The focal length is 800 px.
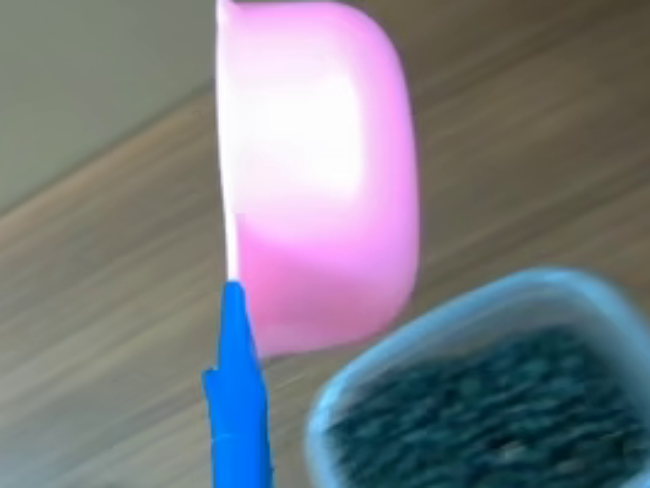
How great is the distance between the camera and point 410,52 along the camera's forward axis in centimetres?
56.6

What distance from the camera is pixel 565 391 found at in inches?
15.54

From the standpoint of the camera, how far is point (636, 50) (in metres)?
0.51

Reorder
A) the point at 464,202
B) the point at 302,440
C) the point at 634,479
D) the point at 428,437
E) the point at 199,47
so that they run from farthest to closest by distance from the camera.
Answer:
the point at 199,47, the point at 464,202, the point at 302,440, the point at 428,437, the point at 634,479

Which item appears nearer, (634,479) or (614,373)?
(634,479)

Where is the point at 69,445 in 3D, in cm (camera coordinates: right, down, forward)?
(-16.7, 13.2, 50.6)

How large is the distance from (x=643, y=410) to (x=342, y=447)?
141 millimetres

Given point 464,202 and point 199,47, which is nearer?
point 464,202

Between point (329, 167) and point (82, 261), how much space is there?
1.569 feet

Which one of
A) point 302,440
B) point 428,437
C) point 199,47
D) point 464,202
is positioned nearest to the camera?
point 428,437

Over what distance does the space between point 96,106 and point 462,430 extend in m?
0.36

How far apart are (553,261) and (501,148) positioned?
0.277 feet

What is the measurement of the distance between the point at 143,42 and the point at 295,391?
10.58 inches

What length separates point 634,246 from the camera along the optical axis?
0.45 m

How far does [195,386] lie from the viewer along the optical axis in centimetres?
50.0

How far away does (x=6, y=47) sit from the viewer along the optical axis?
1.686ft

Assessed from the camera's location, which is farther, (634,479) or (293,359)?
(293,359)

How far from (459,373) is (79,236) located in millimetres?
318

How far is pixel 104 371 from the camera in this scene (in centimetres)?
52.4

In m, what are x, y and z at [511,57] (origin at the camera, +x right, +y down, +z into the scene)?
(0.122, -0.123, 0.538)

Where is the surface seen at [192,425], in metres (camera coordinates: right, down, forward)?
(-0.083, 0.113, 0.487)

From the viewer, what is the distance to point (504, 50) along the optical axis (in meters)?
0.54

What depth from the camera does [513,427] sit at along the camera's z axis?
38.8cm
